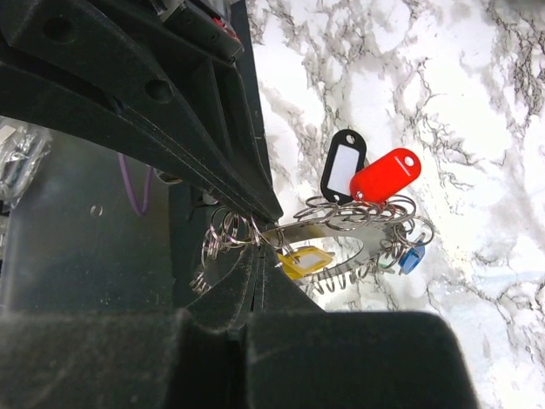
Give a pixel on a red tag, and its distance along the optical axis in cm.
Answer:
(385, 173), 19.3 cm

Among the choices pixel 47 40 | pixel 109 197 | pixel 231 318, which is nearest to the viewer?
pixel 231 318

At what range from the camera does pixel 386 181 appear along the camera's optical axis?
0.191 m

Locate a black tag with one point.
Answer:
(344, 163)

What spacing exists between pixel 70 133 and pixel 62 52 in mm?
34

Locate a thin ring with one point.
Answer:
(294, 231)

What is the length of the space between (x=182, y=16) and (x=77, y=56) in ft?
0.152

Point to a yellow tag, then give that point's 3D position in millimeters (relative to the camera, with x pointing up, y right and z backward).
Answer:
[306, 258], at (-30, 19, -186)

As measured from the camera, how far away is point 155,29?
12.1 centimetres

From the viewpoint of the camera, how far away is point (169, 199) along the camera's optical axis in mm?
506

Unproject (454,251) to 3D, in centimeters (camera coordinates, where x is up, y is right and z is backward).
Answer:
(-4.7, 18.3, -34.0)

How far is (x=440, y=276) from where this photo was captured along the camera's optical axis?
33.8 cm

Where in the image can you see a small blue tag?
(410, 258)

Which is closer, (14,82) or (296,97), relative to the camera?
(14,82)

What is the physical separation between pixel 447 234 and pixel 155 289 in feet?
1.223

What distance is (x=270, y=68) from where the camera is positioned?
50.4 cm

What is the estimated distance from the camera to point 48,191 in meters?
0.630

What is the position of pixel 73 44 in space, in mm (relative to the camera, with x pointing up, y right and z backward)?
(45, -57, -97)

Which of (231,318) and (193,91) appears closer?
(231,318)

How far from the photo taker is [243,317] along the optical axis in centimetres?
7.4

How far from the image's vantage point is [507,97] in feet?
1.183

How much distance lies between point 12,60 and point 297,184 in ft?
1.153
